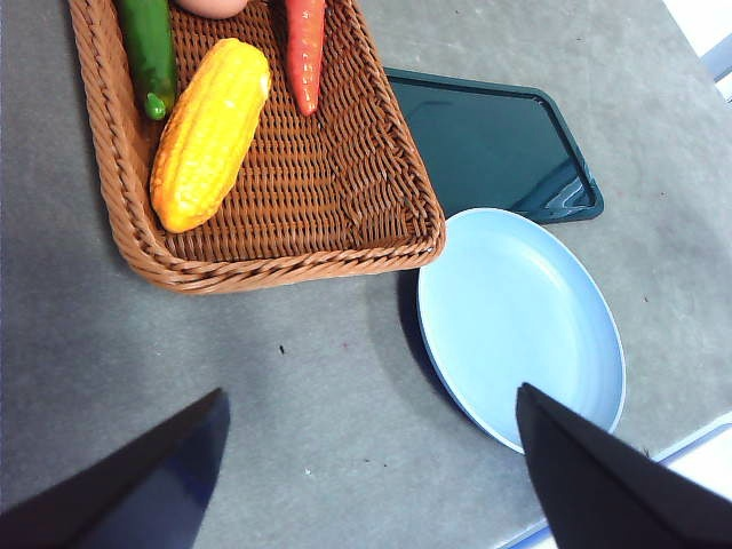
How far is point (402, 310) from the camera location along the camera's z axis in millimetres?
374

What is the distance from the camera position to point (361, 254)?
0.293 meters

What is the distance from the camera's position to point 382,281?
37.6cm

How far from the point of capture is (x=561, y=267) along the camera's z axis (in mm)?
462

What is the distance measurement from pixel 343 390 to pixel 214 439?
0.217 m

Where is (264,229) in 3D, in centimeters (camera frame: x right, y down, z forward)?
(-7.1, -2.9, 33.3)

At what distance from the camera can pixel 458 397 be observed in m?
0.342

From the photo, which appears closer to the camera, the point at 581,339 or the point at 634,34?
the point at 581,339

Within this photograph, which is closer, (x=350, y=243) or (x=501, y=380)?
(x=350, y=243)

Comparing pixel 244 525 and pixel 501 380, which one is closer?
pixel 244 525

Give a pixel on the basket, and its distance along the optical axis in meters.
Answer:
(378,172), 0.362 meters

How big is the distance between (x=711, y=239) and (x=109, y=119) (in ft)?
2.243

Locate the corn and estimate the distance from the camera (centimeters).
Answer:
[208, 134], 29.0 centimeters

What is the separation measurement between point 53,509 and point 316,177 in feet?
1.037

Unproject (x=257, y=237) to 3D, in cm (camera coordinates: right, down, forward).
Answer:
(-7.4, -2.4, 32.8)

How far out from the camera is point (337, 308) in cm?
34.9

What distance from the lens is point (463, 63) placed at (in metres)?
0.549

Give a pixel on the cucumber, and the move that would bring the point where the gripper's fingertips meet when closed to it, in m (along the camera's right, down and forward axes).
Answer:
(150,52), offset (-0.138, -0.166, 0.195)

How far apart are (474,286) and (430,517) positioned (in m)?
0.176

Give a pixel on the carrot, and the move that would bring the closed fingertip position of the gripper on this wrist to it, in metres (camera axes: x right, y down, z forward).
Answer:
[305,47], offset (-0.051, -0.194, 0.253)

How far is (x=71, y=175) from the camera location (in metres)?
0.300

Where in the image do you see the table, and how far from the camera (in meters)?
(230, 379), 0.295 meters
